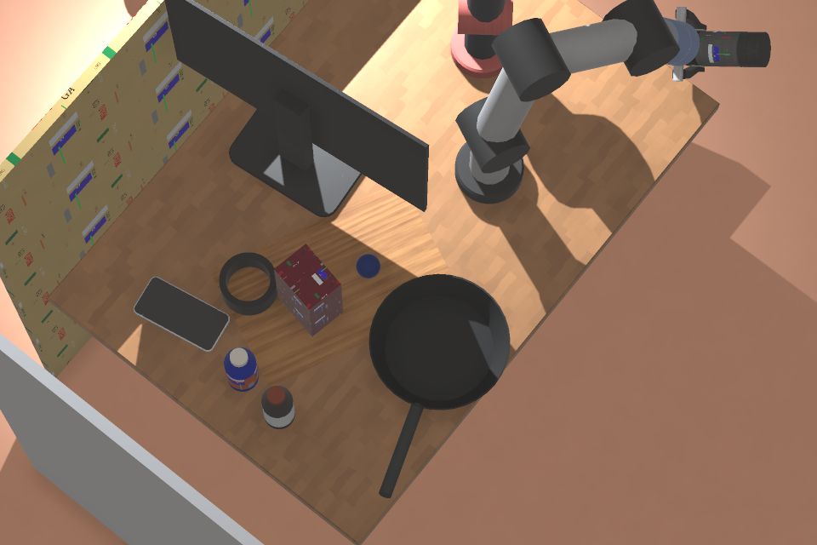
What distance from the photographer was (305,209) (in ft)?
14.970

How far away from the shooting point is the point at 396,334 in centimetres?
449.2

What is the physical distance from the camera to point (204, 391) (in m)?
4.465

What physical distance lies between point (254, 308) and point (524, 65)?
692 mm

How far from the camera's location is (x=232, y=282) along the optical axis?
14.839ft

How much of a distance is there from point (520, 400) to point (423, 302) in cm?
77.5

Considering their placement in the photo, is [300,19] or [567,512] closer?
[300,19]

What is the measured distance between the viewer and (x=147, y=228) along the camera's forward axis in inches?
179.19

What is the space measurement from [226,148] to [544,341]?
0.963m

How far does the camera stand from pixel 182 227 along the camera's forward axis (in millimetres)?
4552

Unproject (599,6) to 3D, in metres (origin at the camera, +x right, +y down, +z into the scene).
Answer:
(0.399, -0.556, 5.485)

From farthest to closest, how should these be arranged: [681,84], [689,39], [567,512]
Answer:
[567,512]
[681,84]
[689,39]

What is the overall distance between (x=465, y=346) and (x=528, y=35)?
62.7cm

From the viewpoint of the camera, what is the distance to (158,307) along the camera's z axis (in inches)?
177.17

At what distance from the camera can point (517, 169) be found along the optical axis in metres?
4.550

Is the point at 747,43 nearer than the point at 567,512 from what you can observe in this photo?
Yes

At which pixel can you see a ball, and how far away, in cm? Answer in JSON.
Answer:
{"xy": [368, 266], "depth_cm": 448.9}

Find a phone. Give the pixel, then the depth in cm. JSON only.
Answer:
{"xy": [181, 314], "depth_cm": 449.7}

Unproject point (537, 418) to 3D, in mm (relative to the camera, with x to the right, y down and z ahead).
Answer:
(257, 290, 5220)
